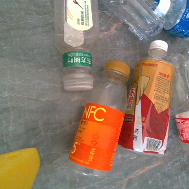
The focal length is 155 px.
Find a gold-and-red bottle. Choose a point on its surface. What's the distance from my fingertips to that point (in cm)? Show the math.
Where the fingertips would meet: pixel (114, 152), depth ≈ 9.4 cm
Gold-and-red bottle: pixel (149, 110), depth ≈ 21.2 cm
Forward = object depth − fingertip depth = 21.2 − 9.4 = 11.8 cm
Right of the fingertips ≈ 5.0 cm
Down from the fingertips ≈ -1.3 cm
Total distance = √(forward² + right² + down²) = √(11.8² + 5.0² + (-1.3)²) = 12.9 cm
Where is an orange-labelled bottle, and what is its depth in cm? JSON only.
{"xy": [96, 138], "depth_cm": 18.7}
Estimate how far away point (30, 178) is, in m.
0.087
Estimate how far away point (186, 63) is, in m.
0.287
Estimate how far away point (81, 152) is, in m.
0.183
